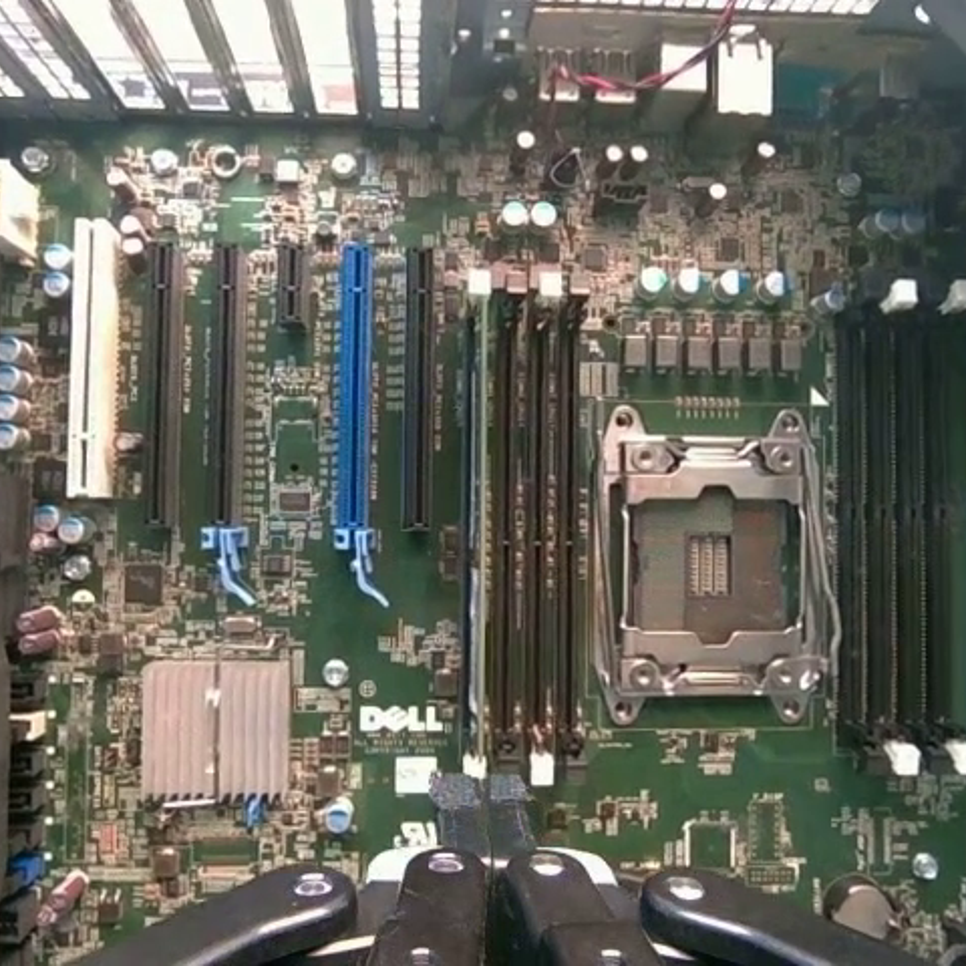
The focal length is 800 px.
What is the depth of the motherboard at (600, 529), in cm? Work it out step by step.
Physical size ≈ 30.6 cm
Opposite edges: (30, 537), (964, 525)
Apparent size = √((964 - 30)² + (537 - 525)²) = 934 px
Depth = focal length × physical size / apparent size = 800 × 30.6 / 934 = 26.2 cm
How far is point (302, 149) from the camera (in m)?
0.26
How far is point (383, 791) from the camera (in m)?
0.26
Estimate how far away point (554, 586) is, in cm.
25.8
